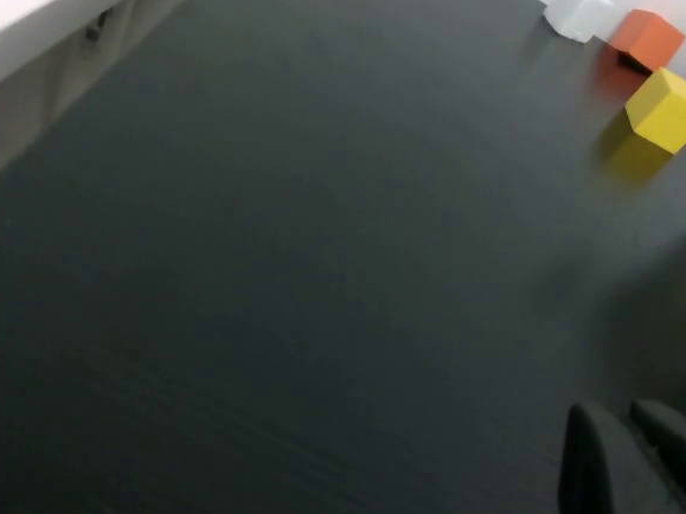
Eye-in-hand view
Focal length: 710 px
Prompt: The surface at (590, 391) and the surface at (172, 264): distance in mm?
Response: 159mm

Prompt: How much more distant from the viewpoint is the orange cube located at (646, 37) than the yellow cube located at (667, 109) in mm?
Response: 117mm

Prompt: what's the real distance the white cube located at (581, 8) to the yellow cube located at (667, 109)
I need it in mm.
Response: 121mm

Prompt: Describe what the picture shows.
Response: A dark, slightly shiny surface with a white, an orange and a yellow cube near the top right corner, and dark gripper fingers at the bottom right.

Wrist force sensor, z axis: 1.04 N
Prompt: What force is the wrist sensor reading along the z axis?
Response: 1.04 N

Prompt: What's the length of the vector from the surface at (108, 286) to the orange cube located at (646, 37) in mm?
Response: 550mm

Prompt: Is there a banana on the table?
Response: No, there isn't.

